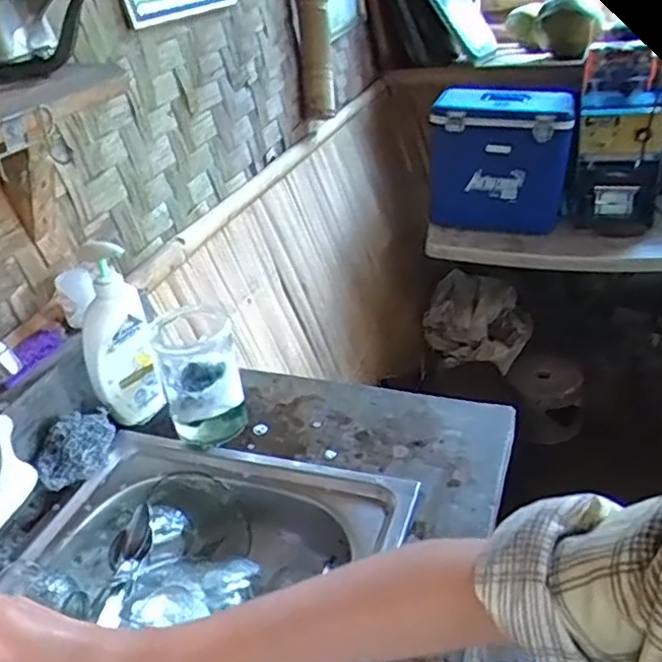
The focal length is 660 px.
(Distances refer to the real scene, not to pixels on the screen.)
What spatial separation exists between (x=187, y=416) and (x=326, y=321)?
0.831 meters

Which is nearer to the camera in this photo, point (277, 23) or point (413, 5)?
point (277, 23)

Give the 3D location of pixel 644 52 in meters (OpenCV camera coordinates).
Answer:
(0.776, -0.691, 1.643)

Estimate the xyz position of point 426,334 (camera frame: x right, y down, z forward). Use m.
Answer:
(0.305, 0.011, 2.110)

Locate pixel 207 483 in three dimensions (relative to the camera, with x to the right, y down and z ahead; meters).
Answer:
(-0.147, 0.183, 0.793)

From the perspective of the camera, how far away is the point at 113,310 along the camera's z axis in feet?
2.675

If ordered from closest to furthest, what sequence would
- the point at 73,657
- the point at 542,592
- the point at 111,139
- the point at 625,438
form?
the point at 73,657, the point at 542,592, the point at 111,139, the point at 625,438

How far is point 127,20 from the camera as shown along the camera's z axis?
107.3 centimetres

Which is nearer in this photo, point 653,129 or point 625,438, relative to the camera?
point 653,129

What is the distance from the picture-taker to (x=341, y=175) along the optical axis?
1772 mm

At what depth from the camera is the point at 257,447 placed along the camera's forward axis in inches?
32.12

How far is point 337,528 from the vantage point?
729 mm

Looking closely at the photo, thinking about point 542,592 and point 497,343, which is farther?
point 497,343

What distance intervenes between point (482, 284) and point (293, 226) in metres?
0.769

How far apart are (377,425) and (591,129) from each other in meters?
1.284

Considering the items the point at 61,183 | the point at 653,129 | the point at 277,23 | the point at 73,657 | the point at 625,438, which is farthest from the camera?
the point at 625,438

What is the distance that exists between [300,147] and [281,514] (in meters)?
1.051

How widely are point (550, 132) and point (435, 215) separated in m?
0.372

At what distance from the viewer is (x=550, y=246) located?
178.0 cm

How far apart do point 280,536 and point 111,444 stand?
0.797 ft

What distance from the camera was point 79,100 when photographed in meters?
0.699

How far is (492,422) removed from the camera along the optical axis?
812mm

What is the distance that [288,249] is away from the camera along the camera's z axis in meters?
1.511
